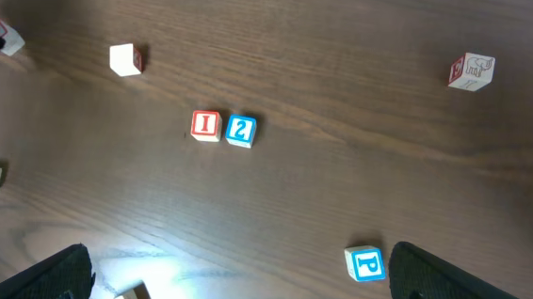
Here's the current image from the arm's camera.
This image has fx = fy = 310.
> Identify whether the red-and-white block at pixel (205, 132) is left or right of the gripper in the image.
Going by the photo, left.
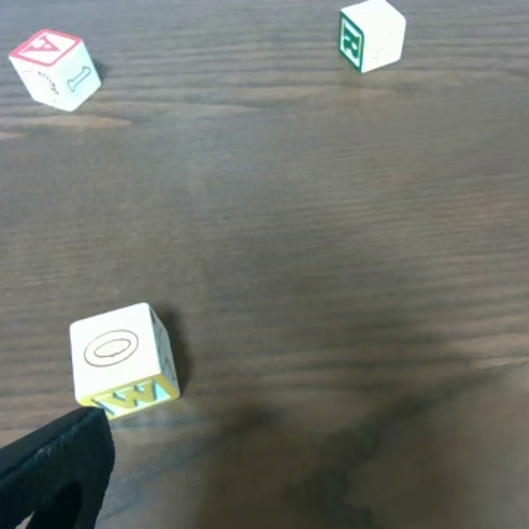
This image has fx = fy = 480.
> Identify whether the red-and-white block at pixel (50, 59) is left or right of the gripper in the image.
Going by the photo, left.
